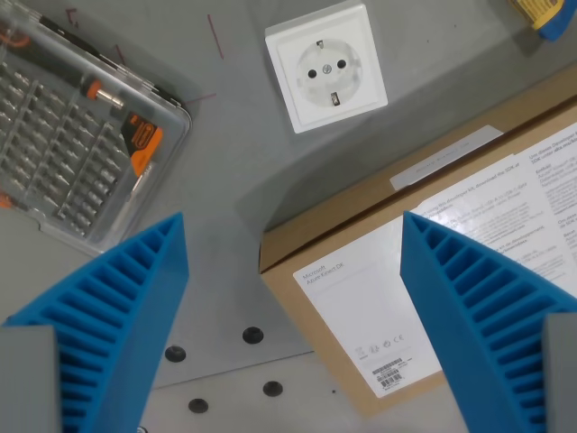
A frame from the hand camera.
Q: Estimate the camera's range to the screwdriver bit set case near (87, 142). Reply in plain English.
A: Roughly 376 mm.
